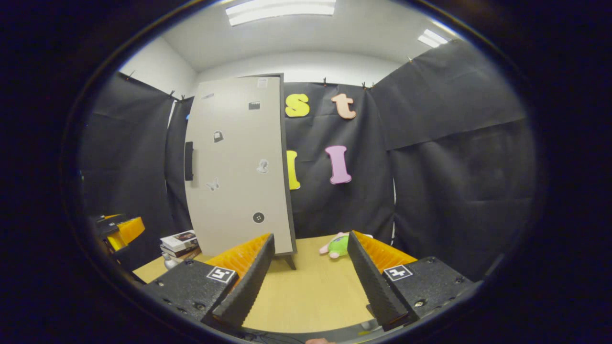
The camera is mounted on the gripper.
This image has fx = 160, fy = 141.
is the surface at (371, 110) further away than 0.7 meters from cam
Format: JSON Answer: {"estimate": true}
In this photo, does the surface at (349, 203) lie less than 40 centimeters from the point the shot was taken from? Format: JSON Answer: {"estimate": false}
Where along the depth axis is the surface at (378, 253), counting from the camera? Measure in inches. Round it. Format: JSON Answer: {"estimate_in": 4}
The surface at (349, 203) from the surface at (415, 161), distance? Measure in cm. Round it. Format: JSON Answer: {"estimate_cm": 60}
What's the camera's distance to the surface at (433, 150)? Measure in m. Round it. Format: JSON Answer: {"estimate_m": 0.69}
